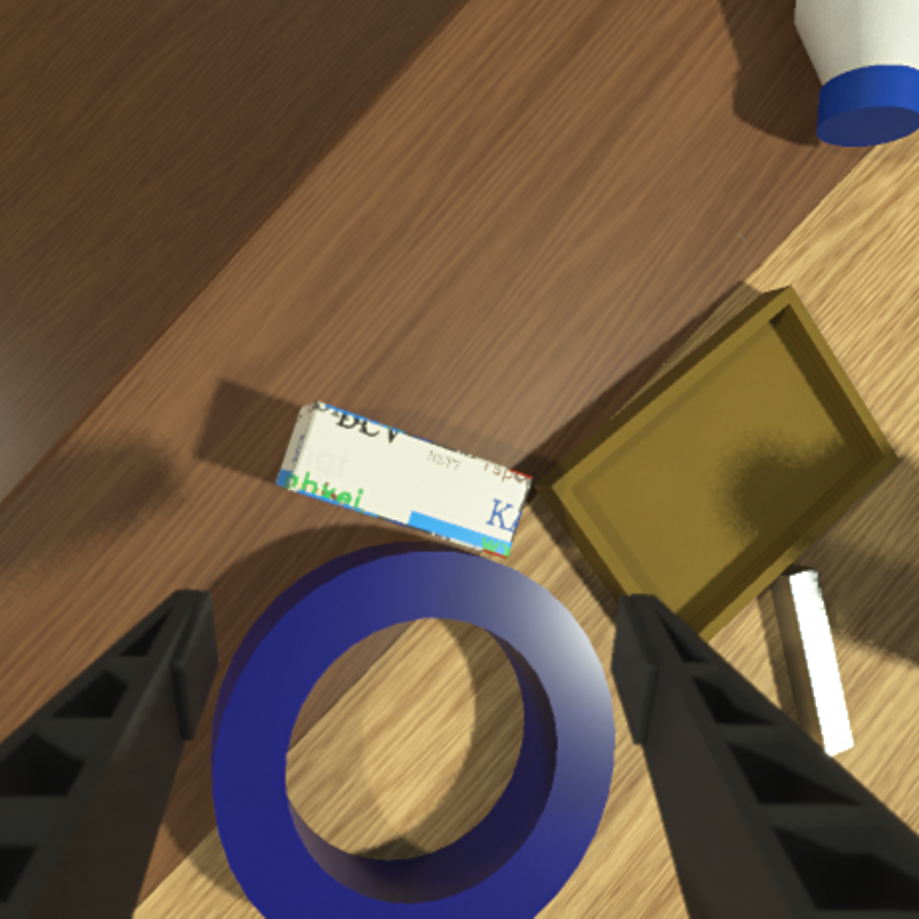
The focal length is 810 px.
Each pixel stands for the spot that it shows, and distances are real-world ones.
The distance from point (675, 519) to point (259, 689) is 14.1 cm.
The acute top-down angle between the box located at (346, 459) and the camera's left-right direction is 18°.
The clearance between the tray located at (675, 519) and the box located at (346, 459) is 1.4 cm.
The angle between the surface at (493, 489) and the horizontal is 0°.
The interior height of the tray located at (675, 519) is 0.9 cm.
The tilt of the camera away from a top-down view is 18°.
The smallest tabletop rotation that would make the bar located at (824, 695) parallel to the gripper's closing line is 76°.
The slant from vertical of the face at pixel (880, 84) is 56°.
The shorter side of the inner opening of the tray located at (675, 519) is 6.3 cm.
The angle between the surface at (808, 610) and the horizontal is 1°.
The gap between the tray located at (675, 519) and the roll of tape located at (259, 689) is 2.1 cm.
